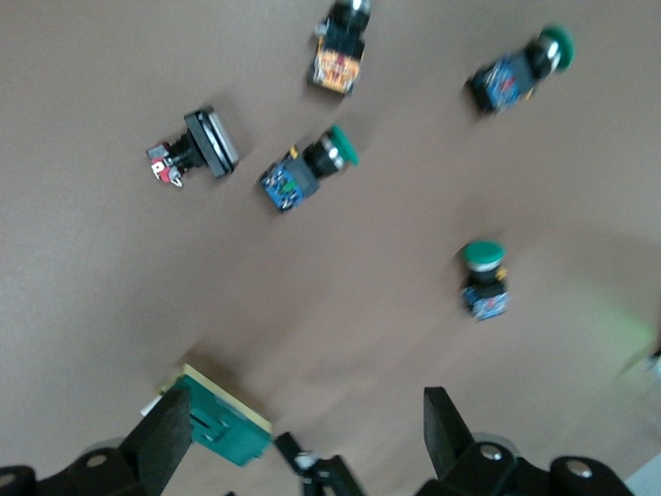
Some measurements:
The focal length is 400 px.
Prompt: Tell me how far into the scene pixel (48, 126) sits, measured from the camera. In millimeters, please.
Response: 295 mm

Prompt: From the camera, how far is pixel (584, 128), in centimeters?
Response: 38.8 cm

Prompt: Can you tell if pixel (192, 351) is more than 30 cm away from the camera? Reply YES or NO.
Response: YES

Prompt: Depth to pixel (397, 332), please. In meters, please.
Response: 0.429 m

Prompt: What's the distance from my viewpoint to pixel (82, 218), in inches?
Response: 12.7 in

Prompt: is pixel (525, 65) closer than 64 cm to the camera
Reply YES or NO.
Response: YES

